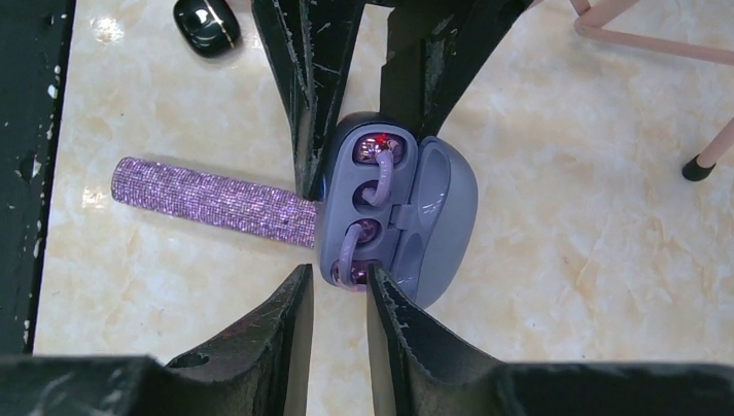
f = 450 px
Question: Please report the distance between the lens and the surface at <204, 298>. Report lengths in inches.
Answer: Close to 13.9 inches.

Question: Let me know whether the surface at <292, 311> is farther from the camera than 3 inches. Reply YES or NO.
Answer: YES

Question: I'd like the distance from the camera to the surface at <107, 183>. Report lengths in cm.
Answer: The depth is 34.9 centimetres.

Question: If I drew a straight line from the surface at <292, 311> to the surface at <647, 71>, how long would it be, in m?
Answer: Somewhere around 0.466 metres.

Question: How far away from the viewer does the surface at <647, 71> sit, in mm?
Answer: About 435 millimetres from the camera.

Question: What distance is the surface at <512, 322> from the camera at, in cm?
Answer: Its depth is about 39.3 centimetres.

